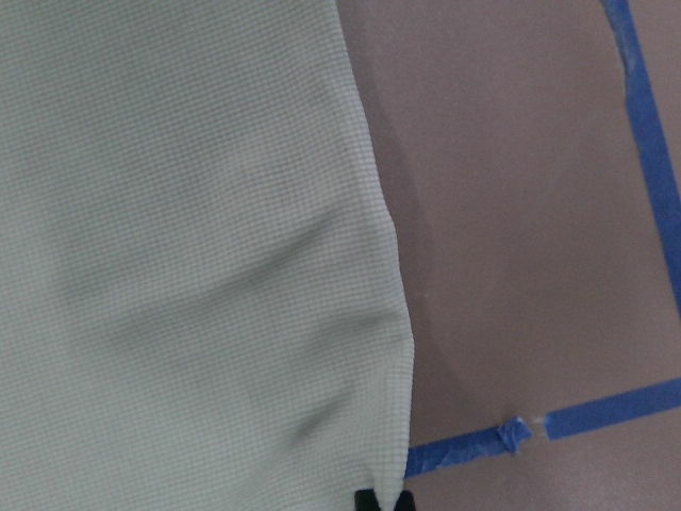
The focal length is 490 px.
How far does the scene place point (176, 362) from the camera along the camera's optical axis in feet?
0.572

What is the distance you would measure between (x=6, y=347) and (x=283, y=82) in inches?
5.41

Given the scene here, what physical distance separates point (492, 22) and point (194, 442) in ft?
0.591

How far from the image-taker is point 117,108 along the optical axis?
0.174 meters

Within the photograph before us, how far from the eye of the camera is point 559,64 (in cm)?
16.9

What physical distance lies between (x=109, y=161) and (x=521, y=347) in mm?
160

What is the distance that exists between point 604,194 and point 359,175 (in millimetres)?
86

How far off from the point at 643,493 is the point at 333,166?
15.8cm

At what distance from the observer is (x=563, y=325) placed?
172mm

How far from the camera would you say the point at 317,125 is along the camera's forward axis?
168 millimetres

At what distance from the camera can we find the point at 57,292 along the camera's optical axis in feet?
0.576

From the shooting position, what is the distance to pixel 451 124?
0.563 feet

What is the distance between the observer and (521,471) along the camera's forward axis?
0.174 m

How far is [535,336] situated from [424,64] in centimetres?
10.3

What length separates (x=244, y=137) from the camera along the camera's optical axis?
17.1cm

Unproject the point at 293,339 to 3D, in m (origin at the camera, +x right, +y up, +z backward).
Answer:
(-0.017, -0.030, -0.172)

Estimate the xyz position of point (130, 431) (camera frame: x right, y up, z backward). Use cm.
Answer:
(-7.6, -6.4, -17.6)

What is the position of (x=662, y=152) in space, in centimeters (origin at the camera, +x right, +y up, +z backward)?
(11.0, 3.5, -16.9)
